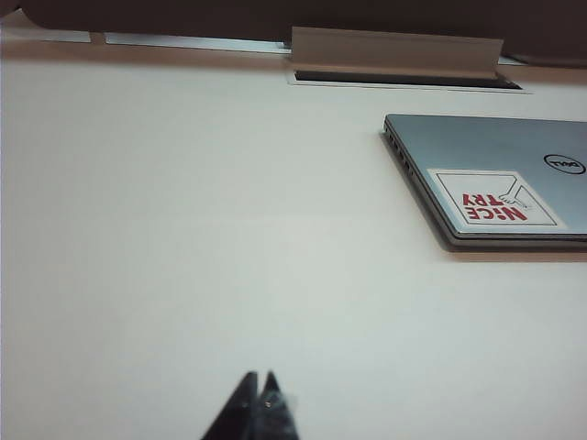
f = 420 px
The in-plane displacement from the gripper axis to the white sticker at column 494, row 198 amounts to 7 inches right and 3 inches down.
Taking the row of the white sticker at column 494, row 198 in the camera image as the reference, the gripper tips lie below it.
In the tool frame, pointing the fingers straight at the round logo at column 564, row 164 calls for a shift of 11 inches right and 3 inches down.
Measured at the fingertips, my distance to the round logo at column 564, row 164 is 17 inches.
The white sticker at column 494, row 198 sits 13 inches from the gripper's fingertips.
